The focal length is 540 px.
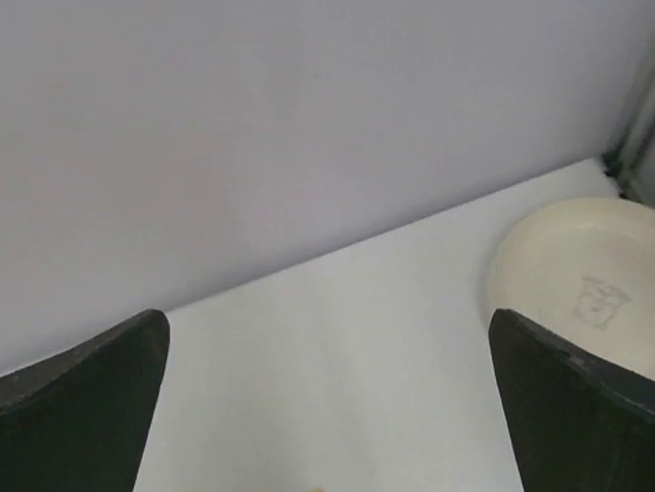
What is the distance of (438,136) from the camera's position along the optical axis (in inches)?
18.13

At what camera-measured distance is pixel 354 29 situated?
1.111ft

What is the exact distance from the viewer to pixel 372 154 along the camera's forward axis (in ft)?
1.51

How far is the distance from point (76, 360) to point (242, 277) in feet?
1.57

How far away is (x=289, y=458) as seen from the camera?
486mm

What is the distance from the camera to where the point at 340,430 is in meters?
0.49

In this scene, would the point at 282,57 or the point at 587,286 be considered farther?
the point at 587,286

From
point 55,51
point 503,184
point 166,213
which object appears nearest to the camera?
point 55,51

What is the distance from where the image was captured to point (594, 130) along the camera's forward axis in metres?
0.52

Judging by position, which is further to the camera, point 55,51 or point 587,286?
point 587,286

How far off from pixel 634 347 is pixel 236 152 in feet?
1.25

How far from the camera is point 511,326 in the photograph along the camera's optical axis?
13.3 centimetres

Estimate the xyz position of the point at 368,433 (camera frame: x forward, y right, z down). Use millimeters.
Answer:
(482, 37, 168)

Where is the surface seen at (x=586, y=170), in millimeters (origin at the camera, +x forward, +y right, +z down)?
(558, 272, -79)

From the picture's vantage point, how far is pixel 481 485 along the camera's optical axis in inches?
17.60

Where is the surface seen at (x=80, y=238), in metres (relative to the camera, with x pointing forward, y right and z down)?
(0.454, -0.205, -0.006)

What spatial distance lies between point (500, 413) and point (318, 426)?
16.3 centimetres

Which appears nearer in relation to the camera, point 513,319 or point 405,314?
point 513,319

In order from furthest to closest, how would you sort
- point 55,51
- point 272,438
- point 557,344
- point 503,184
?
1. point 503,184
2. point 272,438
3. point 55,51
4. point 557,344

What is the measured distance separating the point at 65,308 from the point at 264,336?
0.20 m

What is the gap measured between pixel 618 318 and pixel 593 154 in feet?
0.59

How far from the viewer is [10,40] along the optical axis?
0.29m

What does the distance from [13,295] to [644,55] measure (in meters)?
0.59
